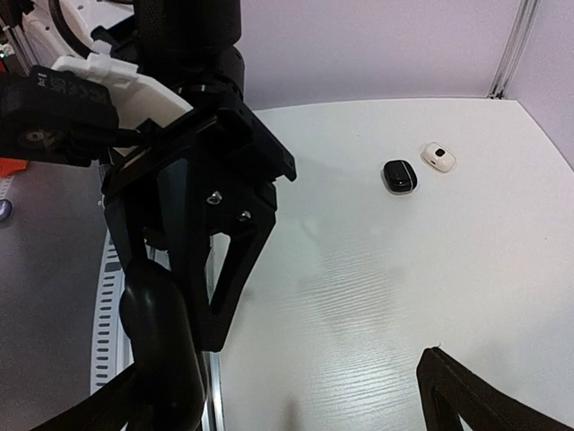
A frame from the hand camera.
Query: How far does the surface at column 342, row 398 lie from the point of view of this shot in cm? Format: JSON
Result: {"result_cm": 28}
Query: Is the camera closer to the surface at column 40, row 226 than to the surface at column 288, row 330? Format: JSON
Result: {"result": false}
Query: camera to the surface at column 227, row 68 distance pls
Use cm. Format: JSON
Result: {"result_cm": 19}
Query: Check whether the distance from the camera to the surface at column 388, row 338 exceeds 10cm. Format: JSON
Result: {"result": true}
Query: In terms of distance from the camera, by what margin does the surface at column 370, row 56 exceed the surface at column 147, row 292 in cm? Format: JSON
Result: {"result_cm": 45}
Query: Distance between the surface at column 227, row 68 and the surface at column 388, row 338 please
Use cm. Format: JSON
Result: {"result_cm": 30}
